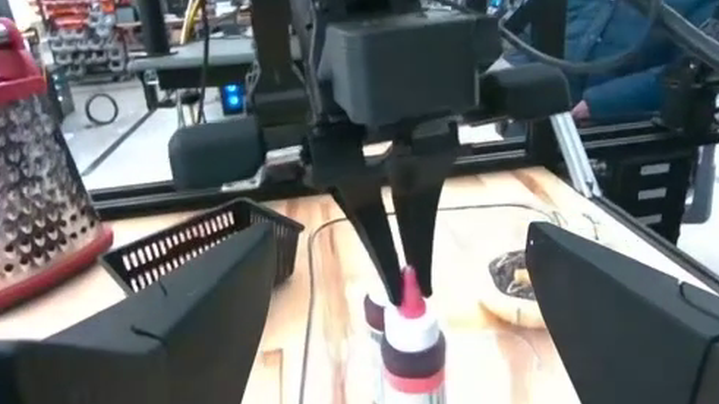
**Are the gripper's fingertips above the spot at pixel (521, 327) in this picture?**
Yes.

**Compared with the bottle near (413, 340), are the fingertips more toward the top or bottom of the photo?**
The fingertips are nearer the top of the photo than the bottle near (413, 340).

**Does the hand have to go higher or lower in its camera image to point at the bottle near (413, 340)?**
I'd say down.

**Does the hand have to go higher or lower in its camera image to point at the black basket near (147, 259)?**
I'd say down.

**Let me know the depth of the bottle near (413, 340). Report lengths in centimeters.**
The bottle near (413, 340) sits about 22.8 centimetres away.

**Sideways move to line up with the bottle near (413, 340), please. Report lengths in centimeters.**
Best guess: 1.5 centimetres right.

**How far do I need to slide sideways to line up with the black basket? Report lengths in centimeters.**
Around 21.6 centimetres left.

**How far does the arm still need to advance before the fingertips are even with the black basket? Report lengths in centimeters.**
Something like 29.2 centimetres.

